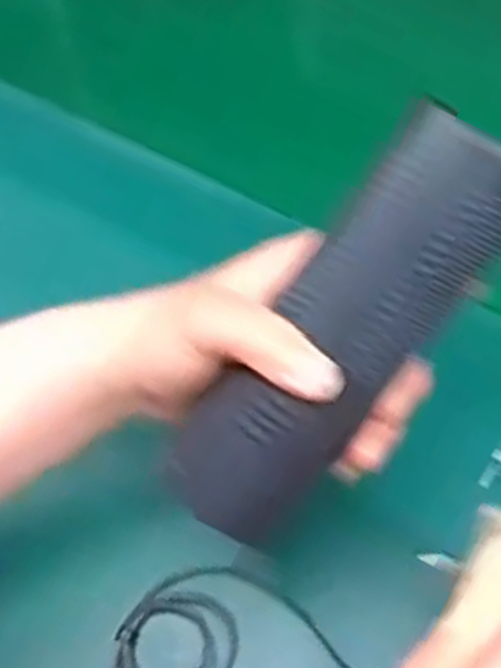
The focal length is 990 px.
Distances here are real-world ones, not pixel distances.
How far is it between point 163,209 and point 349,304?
28.3 centimetres

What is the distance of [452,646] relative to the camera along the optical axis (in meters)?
0.328

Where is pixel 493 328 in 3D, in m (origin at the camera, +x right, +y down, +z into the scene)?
(0.120, -0.003, 0.483)

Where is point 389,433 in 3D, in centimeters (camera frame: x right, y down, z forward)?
(5.1, 3.6, 35.8)

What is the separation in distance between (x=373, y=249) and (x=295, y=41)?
19.59 inches

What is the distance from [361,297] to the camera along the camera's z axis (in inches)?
12.61

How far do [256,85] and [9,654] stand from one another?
17.74 inches

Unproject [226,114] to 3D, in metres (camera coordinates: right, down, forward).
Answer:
(-0.017, -0.168, 0.768)

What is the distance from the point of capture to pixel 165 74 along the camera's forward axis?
0.743 metres

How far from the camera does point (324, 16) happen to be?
77.2 cm

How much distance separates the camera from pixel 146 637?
0.446m

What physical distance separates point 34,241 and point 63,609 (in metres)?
0.202

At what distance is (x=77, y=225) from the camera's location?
578mm

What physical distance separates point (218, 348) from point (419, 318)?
6.9 cm

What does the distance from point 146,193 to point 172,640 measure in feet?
0.851

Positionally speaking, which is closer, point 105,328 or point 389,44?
point 105,328

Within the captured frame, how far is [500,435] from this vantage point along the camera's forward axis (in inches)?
18.70

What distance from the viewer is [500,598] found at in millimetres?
325

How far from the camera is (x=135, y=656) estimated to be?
444mm
